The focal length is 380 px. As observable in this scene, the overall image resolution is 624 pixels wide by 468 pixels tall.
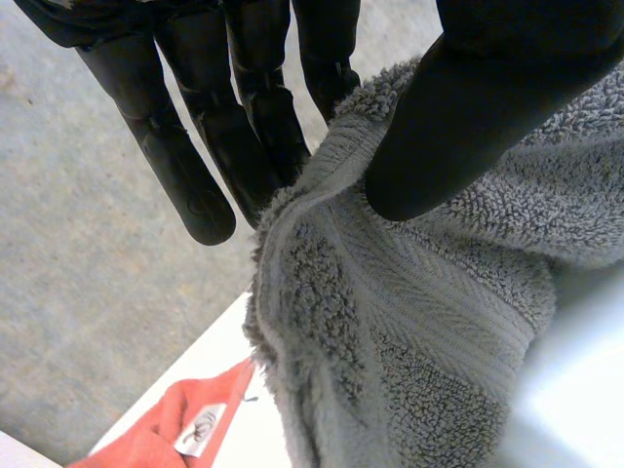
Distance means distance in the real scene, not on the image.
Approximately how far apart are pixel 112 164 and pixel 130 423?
349mm

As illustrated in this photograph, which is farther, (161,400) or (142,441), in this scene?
(161,400)

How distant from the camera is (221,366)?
1.465ft

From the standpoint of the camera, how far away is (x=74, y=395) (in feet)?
1.72

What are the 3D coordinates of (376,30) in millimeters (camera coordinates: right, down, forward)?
(108, -350, 643)

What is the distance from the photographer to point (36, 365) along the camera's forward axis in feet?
1.65

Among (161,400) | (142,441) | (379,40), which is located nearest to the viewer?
(142,441)

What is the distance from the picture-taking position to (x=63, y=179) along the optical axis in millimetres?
494

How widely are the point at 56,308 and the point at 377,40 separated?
0.64 m

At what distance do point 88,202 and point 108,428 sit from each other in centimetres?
32.4

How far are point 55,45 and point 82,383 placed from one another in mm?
448

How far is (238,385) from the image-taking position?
366mm

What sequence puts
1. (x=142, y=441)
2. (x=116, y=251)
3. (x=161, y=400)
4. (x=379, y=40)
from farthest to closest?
1. (x=379, y=40)
2. (x=116, y=251)
3. (x=161, y=400)
4. (x=142, y=441)

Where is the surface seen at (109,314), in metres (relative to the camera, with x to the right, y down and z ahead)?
(-0.284, 0.108, 0.532)

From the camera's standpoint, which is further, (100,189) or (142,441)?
(100,189)

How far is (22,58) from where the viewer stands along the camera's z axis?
18.32 inches

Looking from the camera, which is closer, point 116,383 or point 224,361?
point 224,361

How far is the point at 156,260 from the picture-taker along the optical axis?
54.7 cm

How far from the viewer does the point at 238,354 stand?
43.8 cm

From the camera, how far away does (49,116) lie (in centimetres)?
48.1

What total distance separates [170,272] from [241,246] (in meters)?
0.11

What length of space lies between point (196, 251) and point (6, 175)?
24.9 cm

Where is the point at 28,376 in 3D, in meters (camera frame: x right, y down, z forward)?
(-0.376, 0.185, 0.502)
